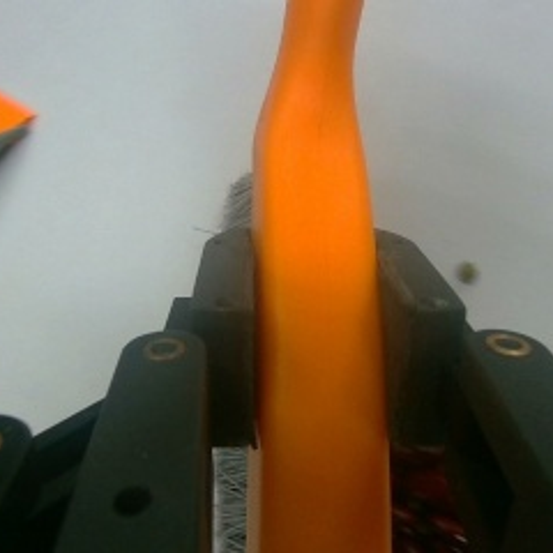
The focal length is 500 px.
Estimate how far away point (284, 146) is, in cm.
8.3
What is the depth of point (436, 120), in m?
0.160
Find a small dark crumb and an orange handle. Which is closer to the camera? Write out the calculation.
Small dark crumb: pixel (468, 270), depth ≈ 14.4 cm
Orange handle: pixel (319, 475), depth ≈ 7.8 cm
Comparison: 7.8 < 14.4
Closer to the camera: orange handle
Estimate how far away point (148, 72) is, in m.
0.192
